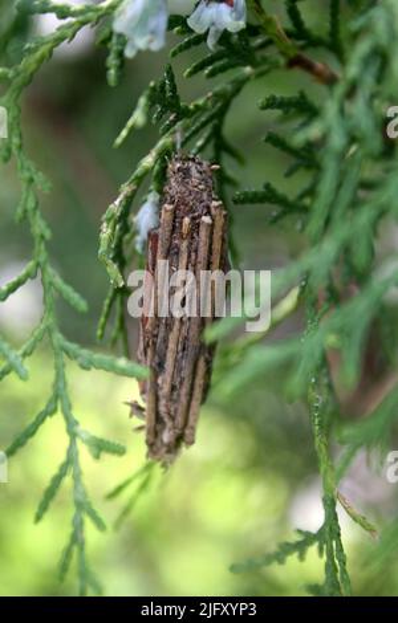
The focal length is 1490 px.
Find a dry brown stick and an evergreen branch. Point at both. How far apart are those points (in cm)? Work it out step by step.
Dry brown stick: at (203, 363), depth ≈ 20.5 cm
Evergreen branch: at (281, 553), depth ≈ 20.1 cm
Offset across the image ≈ 2.8 cm
Depth offset = 20.5 − 20.1 = 0.4 cm
Straight-line distance = √(offset across the image² + depth offset²) = √(2.8² + 0.4²) = 2.8 cm
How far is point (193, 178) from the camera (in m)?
0.197
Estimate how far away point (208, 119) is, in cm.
21.4
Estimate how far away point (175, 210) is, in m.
0.197
